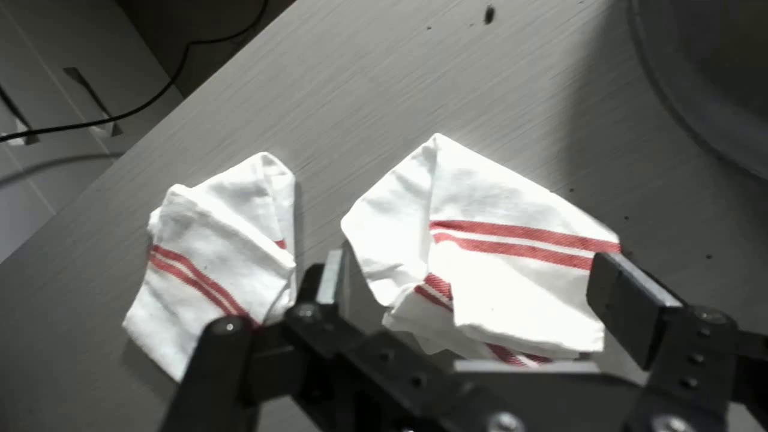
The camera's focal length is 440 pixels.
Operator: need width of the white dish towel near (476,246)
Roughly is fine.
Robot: about 9in
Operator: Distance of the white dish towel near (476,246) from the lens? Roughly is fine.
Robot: about 14in
